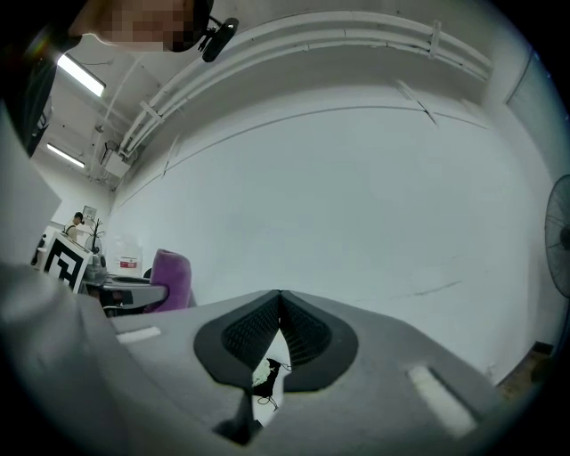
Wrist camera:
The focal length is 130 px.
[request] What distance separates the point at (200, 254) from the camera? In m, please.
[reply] Around 0.697 metres.
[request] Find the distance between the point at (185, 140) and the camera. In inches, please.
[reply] Its depth is about 48.9 inches.
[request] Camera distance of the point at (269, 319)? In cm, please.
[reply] I'd estimate 8.8 centimetres.
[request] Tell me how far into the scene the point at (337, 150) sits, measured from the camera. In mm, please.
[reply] Depth: 599 millimetres.
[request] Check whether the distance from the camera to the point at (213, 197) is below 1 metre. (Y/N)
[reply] Y
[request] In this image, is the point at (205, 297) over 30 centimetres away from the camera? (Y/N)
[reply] Y
